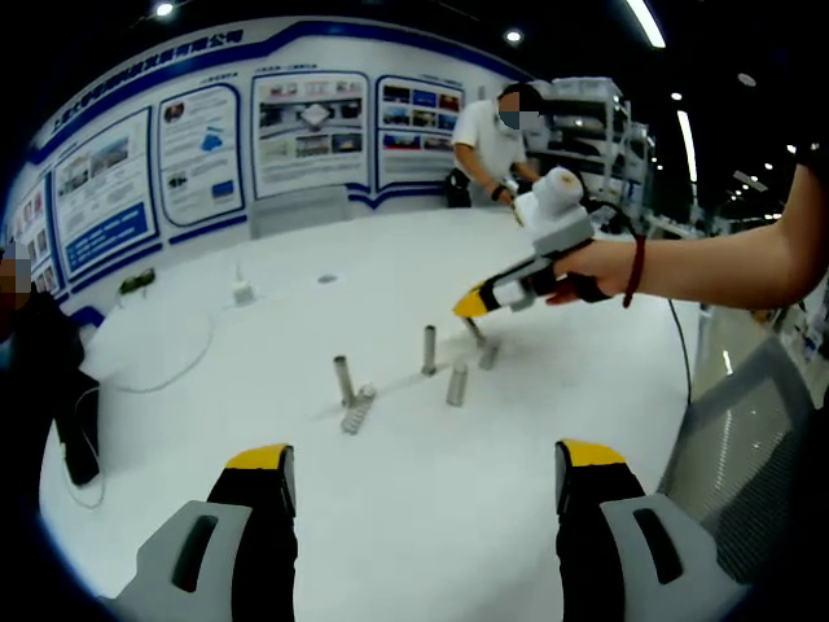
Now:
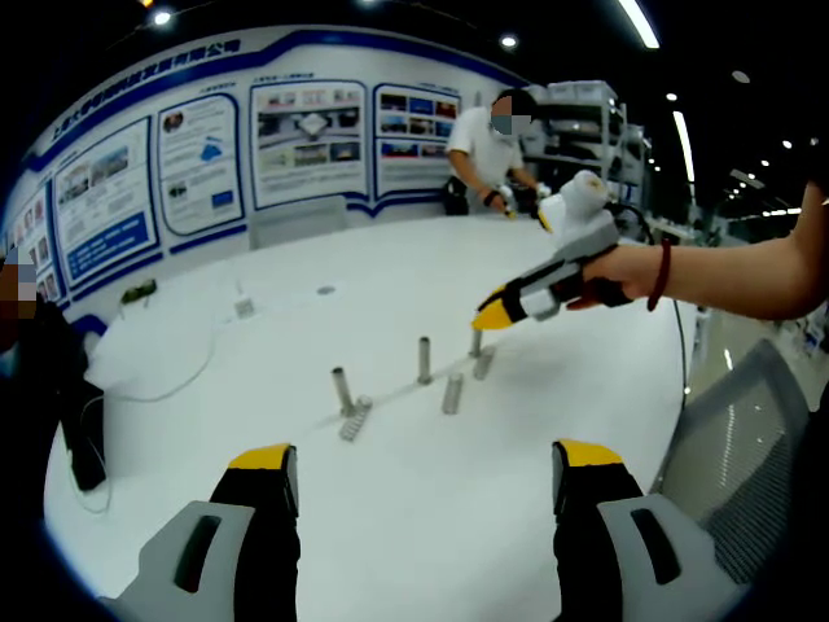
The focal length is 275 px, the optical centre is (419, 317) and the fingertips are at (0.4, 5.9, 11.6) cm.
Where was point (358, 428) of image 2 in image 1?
[361, 420]
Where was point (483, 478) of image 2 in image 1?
[489, 473]
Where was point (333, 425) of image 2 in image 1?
[335, 416]
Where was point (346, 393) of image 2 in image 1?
[348, 383]
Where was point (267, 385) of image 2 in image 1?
[266, 374]
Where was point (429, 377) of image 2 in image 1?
[434, 367]
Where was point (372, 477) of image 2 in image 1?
[375, 471]
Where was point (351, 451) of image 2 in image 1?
[354, 443]
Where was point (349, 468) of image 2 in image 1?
[351, 460]
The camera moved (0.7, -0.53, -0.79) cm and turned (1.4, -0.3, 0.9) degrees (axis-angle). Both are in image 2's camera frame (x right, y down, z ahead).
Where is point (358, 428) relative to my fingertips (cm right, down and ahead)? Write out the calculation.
Same point in image 1: (361, 420)
Lens distortion: small
Corrected for the turn = (361, 420) rotated by (-1.4, 0.3, -0.9) degrees = (364, 429)
Parallax in x = 364 - 358 = 6 px, too small to triangulate
Depth by eye: about 25.1 cm
Right of the camera: about -6.0 cm
Down from the camera: about 10.9 cm
From the fingertips = (right, down, depth) - fingertips = (-6.0, 10.9, 25.1) - (0.4, 5.9, 11.6) = (-6.4, 5.0, 13.5) cm
Between the fingers? no
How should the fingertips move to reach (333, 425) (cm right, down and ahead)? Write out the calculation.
Same point in image 1: (335, 416)
Lens distortion: small
Corrected for the turn = (335, 416) rotated by (-1.4, 0.3, -0.9) degrees = (337, 425)
Parallax in x = 337 - 333 = 4 px, too small to triangulate
Depth by eye: about 25.4 cm
Right of the camera: about -8.8 cm
Down from the camera: about 11.0 cm
From the fingertips = (right, down, depth) - fingertips = (-8.8, 11.0, 25.4) - (0.4, 5.9, 11.6) = (-9.2, 5.1, 13.8) cm
Between the fingers? no
